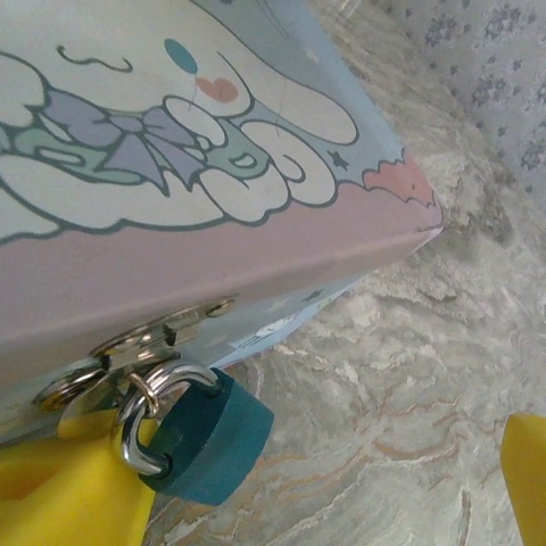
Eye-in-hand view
[request] If the light-blue cartoon tin at (183,148) were pushed a little toward the left edge of the frame, would it get farther from the centre?
[reply] Yes.
[request] Is the strip of image to the left of the light-blue cartoon tin at (183,148) narrower than the strip to its right?
[reply] Yes.
